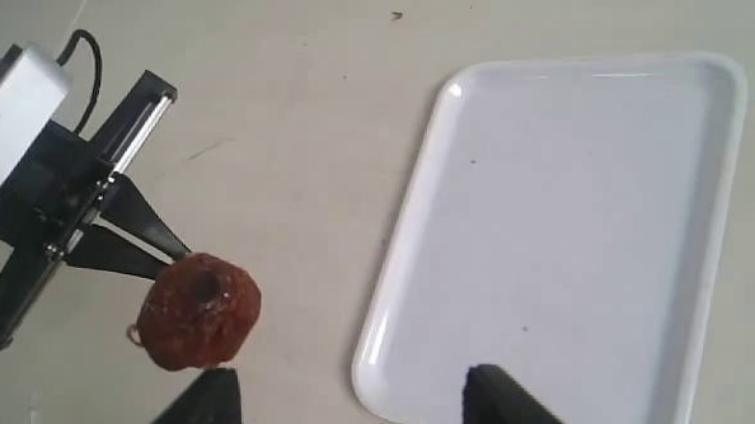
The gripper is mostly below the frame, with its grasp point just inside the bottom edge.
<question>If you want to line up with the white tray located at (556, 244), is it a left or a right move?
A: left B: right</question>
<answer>B</answer>
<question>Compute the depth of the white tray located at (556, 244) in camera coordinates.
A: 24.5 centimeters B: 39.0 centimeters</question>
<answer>B</answer>
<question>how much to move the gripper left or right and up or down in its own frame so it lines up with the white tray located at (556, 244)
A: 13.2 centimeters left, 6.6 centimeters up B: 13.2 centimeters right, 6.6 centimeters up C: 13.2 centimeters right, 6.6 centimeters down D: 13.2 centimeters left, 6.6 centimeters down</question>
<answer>C</answer>
